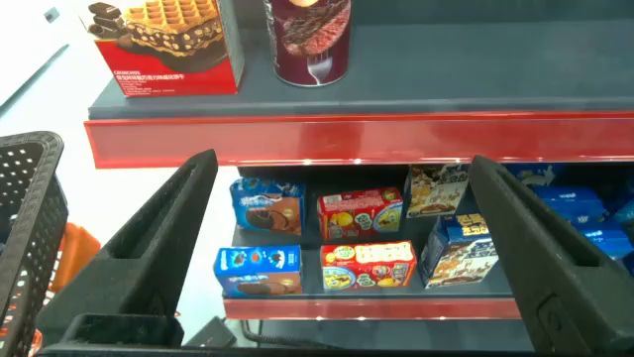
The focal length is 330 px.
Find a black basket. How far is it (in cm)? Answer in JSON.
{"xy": [34, 211], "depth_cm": 25.7}
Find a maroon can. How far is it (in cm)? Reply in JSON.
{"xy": [309, 23], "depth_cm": 22.3}
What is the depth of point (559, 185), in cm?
55.4
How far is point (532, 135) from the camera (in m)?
0.244
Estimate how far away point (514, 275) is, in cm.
9.9
